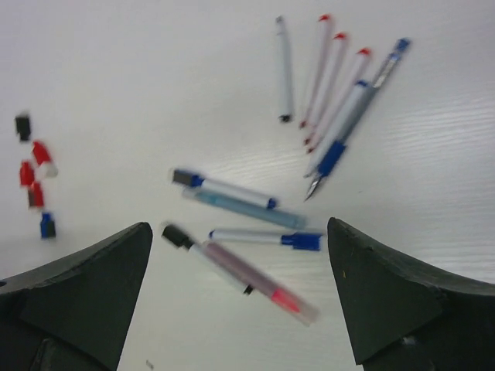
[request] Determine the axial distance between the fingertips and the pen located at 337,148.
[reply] 9.1cm or so.
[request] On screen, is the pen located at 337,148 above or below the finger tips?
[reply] The pen located at 337,148 appears above the finger tips in the shot.
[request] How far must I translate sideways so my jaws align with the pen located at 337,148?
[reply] Estimate: 7.3cm right.
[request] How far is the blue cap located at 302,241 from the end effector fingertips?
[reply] Close to 11.0cm.
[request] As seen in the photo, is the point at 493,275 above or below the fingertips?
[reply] In the photo, the point at 493,275 is below the fingertips.
